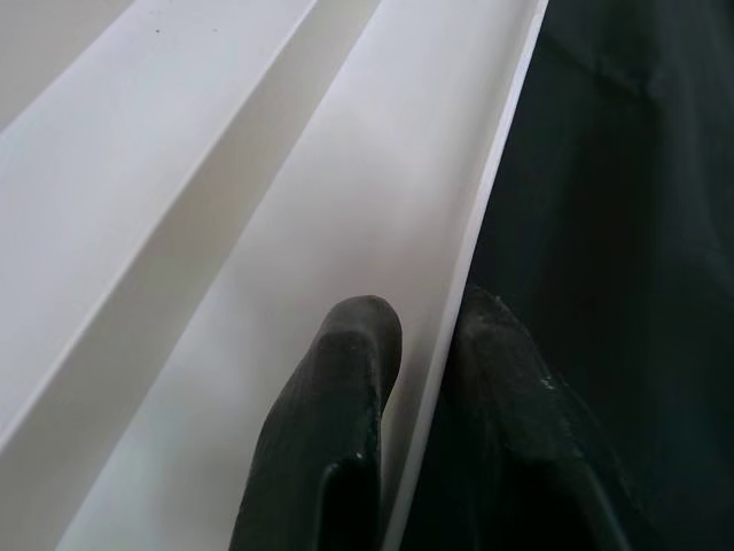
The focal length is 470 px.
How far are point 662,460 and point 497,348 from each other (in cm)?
13.8

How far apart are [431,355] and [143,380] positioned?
0.301ft

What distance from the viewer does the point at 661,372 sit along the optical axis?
17.9 centimetres

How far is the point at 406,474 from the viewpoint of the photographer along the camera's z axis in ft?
0.25

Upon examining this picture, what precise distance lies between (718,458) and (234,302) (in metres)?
0.18

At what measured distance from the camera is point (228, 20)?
19.6 centimetres

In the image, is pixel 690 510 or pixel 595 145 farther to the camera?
pixel 595 145

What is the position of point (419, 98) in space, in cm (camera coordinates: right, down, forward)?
(1.9, -7.0, 18.6)

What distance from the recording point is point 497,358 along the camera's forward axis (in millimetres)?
67

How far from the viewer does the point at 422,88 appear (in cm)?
18.7

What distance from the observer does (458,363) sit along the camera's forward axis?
7.4 centimetres

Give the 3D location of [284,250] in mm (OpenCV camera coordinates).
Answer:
(-29, -8, 157)

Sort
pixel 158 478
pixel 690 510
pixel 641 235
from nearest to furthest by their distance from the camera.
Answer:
pixel 158 478 < pixel 690 510 < pixel 641 235

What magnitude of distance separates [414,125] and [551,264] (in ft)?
0.26

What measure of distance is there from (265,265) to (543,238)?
0.12 m

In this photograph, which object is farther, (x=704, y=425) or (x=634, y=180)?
(x=634, y=180)

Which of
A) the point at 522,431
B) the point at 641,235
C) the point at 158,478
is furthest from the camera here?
the point at 641,235

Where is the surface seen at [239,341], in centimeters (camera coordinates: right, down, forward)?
(-3.9, 2.0, 14.0)

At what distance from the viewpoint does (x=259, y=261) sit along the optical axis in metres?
0.15

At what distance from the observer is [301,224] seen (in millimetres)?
163

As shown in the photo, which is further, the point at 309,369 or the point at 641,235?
the point at 641,235

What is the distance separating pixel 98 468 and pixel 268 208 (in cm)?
9.3

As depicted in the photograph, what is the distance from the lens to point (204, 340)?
0.458 feet
